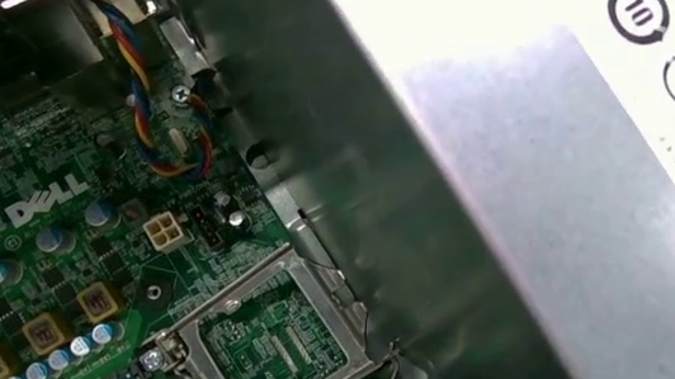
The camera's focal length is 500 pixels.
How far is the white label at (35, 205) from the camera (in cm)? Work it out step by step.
Actual size ≈ 2.5 cm
Edges: (10, 219), (79, 181)
Apparent size = √((79 - 10)² + (219 - 181)²) = 79 px
Distance = focal length × actual size / apparent size = 500 × 2.5 / 79 = 15.8 cm
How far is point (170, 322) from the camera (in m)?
0.172
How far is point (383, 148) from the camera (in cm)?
5.5
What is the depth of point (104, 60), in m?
0.150
